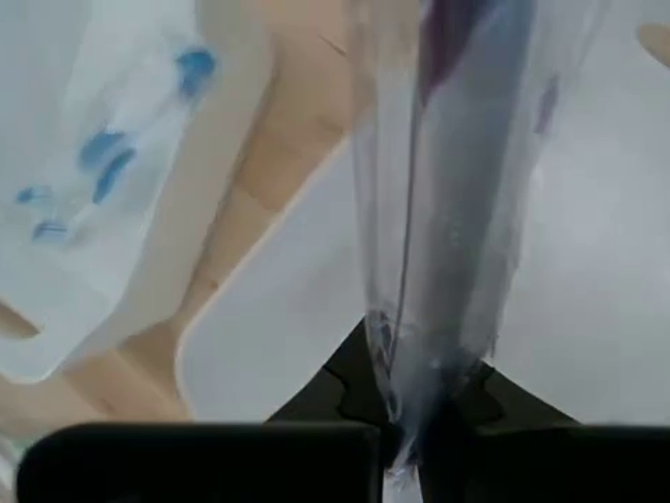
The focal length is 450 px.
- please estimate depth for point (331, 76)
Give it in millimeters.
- 226mm from the camera.
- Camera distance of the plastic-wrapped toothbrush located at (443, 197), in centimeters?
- Its depth is about 19.9cm.
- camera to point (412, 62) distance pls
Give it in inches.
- That's 8.0in.
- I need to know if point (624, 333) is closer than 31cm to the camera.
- Yes.
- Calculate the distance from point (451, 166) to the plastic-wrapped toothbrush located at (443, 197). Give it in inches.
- About 0.5in, straight-line.
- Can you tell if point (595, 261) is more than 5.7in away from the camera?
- Yes.
